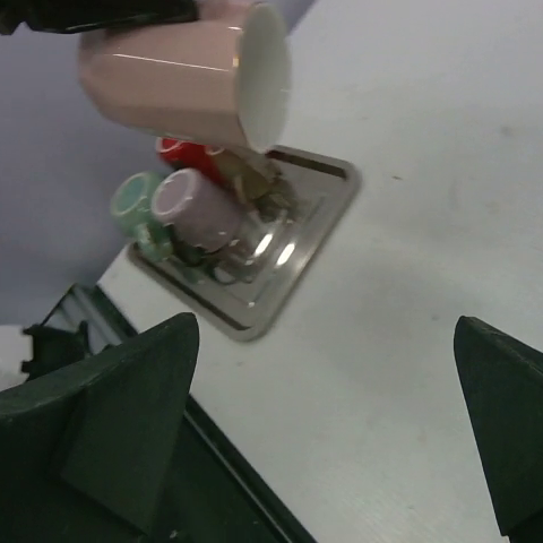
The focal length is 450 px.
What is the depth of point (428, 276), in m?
0.441
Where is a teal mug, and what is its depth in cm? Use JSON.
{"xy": [131, 215], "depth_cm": 60.7}
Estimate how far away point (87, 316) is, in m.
0.695
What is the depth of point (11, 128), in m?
0.611
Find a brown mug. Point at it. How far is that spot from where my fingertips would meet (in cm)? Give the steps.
Where the fingertips would meet: pixel (326, 326), depth ≈ 14.9 cm
Brown mug: pixel (207, 82), depth ≈ 23.1 cm
Forward = object depth - fingertip depth = 23.1 - 14.9 = 8.2 cm
Right of the fingertips ≈ -6.3 cm
Down from the fingertips ≈ -11.7 cm
Straight-line distance = √(forward² + right² + down²) = √(8.2² + (-6.3)² + (-11.7)²) = 15.6 cm
